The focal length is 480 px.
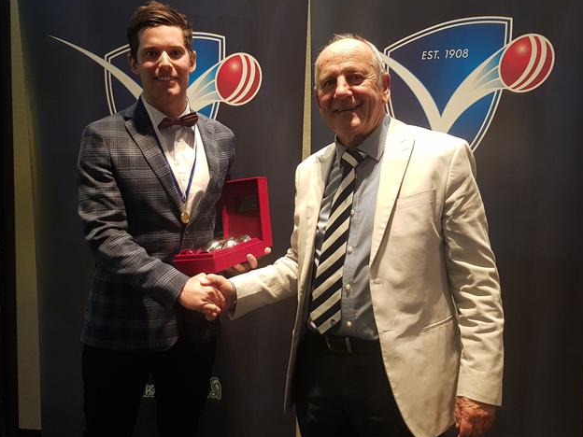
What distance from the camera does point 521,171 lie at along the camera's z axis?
2.51 metres

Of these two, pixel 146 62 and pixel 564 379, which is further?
pixel 564 379

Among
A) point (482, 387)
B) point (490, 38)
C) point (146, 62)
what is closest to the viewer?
point (482, 387)

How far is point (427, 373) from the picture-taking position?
5.34ft

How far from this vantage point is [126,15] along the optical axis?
2672 mm

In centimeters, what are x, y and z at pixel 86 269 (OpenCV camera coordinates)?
(-120, 30, 282)

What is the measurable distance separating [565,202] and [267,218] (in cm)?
156

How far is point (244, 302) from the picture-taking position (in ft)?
6.63

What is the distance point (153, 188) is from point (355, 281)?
0.91 m

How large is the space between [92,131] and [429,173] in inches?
53.3

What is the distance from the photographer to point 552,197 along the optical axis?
98.1 inches

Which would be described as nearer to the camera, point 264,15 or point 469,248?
point 469,248

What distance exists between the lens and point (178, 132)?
2111 millimetres

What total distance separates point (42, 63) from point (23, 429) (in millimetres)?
2557

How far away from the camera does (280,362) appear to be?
2.79 metres

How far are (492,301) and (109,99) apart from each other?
2.25 m

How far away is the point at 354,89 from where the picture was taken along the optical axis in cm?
170

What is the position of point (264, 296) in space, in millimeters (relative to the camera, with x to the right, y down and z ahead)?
(-114, 334, 2057)

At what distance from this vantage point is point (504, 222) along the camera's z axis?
2.55 metres

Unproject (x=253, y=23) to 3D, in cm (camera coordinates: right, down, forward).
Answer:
(-21, -106, 261)

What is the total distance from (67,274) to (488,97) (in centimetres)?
255

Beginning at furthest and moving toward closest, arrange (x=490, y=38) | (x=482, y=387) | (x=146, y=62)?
(x=490, y=38)
(x=146, y=62)
(x=482, y=387)

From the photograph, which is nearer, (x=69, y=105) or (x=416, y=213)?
(x=416, y=213)
